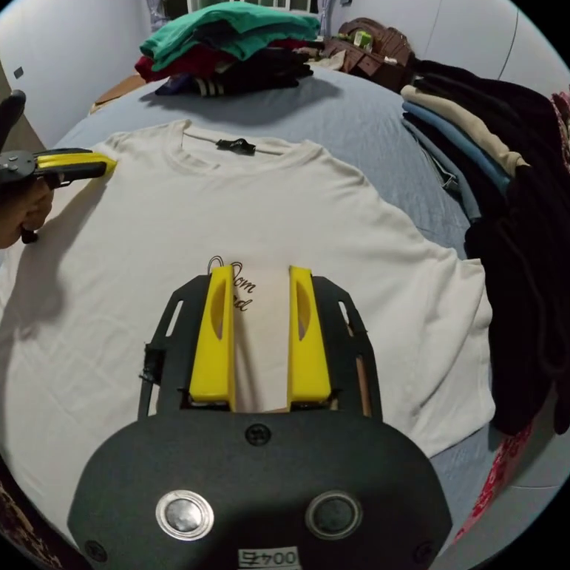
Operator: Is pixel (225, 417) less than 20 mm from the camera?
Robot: nope
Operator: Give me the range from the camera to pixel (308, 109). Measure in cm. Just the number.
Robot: 32.0
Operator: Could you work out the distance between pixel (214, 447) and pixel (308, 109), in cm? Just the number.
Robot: 48.3
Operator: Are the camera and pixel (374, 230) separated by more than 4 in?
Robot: yep
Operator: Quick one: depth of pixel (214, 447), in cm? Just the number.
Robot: 4.1
